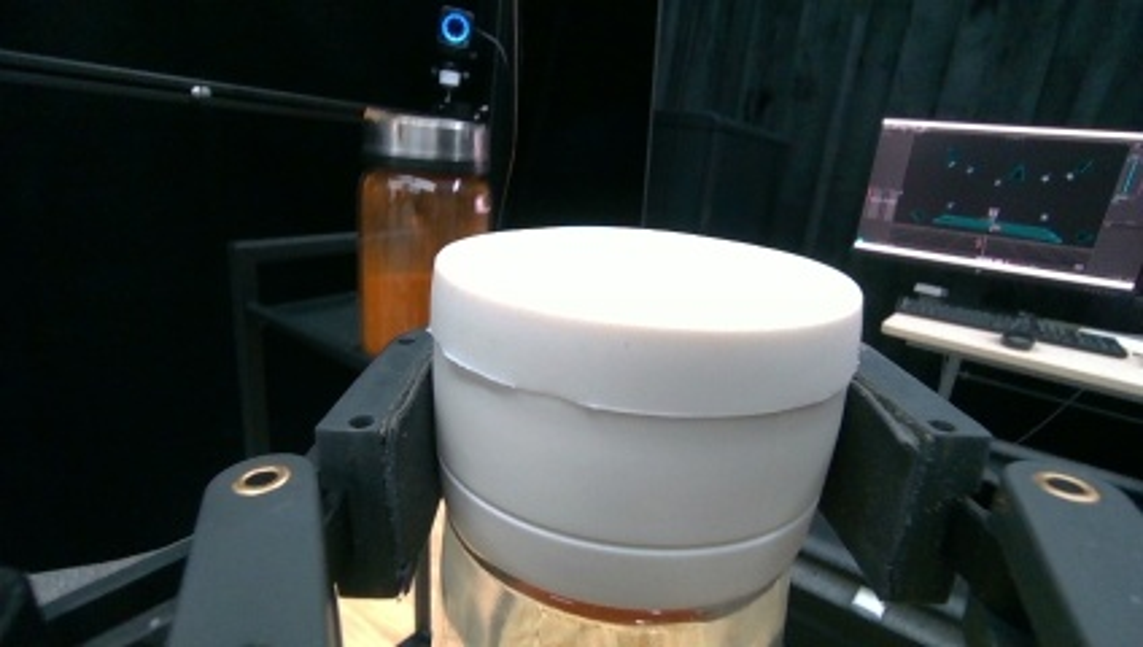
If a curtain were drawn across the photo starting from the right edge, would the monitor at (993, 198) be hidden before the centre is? Yes
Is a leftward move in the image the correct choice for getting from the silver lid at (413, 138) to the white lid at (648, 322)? No
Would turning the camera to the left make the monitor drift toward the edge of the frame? Yes
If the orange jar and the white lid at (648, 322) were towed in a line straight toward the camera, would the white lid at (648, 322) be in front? Yes
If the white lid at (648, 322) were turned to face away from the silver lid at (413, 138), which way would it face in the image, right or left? Right
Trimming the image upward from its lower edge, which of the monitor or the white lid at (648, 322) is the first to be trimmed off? The white lid
